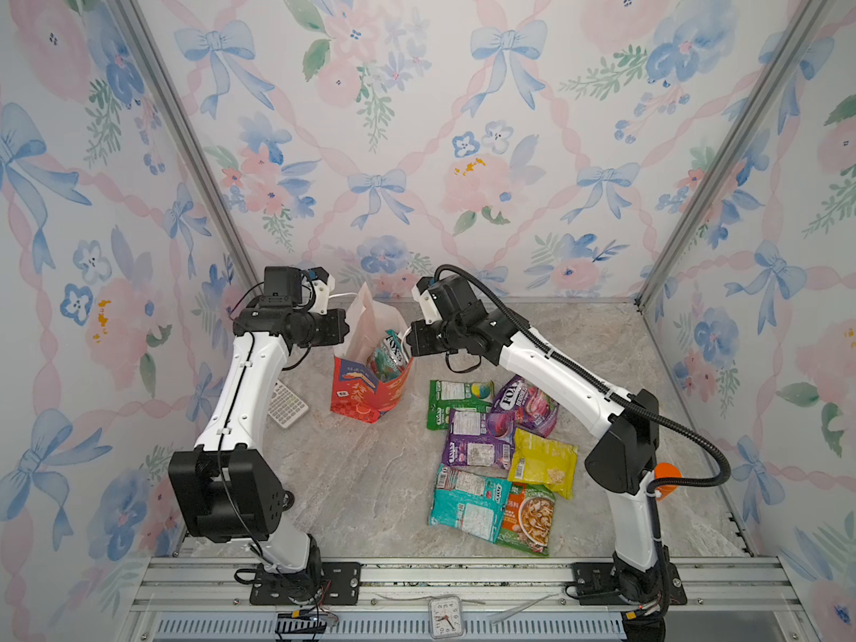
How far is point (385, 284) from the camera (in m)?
1.227
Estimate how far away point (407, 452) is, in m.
0.926
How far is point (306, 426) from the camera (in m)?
0.964
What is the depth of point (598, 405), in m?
0.519
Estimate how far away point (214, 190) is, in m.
0.959
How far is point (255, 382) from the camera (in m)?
0.504
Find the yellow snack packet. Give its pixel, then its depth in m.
(533, 454), 0.885 m
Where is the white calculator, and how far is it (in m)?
(287, 407), 0.980 m
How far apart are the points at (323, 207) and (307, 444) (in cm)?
59.7
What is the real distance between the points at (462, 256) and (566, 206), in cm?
30.4
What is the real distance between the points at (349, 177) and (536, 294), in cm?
65.5
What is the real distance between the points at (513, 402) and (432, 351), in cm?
31.9
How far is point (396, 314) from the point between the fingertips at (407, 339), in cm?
6.1
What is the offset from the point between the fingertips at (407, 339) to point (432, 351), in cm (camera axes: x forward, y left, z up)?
-8.9, -5.2, -2.3
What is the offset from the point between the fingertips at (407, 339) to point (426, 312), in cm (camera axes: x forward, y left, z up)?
-8.7, -4.0, 5.1
